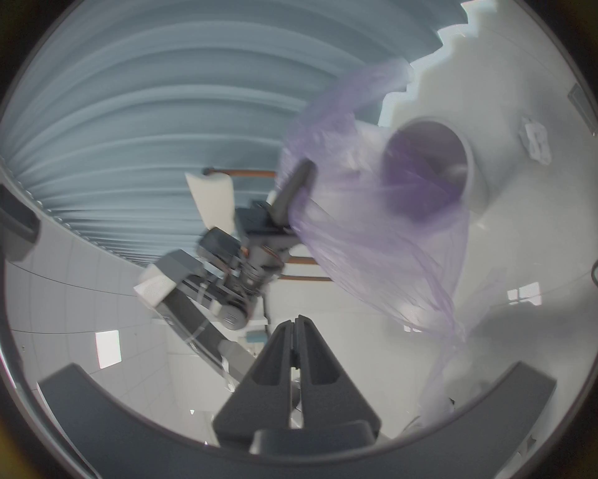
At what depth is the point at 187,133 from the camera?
49.6 centimetres

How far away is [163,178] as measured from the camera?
28.32 inches

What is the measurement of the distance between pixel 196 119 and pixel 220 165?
255mm

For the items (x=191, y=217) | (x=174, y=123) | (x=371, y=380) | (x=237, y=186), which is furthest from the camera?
(x=191, y=217)

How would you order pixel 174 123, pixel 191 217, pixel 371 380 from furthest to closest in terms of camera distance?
pixel 191 217 > pixel 371 380 > pixel 174 123

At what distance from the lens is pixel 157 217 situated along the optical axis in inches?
40.71

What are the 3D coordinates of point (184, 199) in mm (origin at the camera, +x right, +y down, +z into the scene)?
(-765, -285, 929)

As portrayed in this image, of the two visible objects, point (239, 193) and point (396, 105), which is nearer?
point (396, 105)

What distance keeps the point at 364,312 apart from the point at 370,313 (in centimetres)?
3.8

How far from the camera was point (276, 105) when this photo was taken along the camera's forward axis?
21.23 inches

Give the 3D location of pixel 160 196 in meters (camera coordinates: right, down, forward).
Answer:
(-0.910, -0.298, 0.845)

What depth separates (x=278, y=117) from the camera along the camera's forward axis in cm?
56.6

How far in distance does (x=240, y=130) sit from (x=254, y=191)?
410mm

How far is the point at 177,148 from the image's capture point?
58.4 cm

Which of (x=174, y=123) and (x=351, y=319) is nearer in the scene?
(x=174, y=123)

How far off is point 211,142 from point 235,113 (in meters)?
0.190

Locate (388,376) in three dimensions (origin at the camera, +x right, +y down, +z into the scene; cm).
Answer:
(38.3, 56.7, 49.0)

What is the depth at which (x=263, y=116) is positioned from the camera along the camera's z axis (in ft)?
1.796

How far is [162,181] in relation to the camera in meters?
0.732

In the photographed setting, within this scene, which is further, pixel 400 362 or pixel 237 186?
pixel 237 186

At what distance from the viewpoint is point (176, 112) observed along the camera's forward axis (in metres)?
0.429

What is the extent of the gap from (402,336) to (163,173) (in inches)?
54.12

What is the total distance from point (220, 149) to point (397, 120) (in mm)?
789
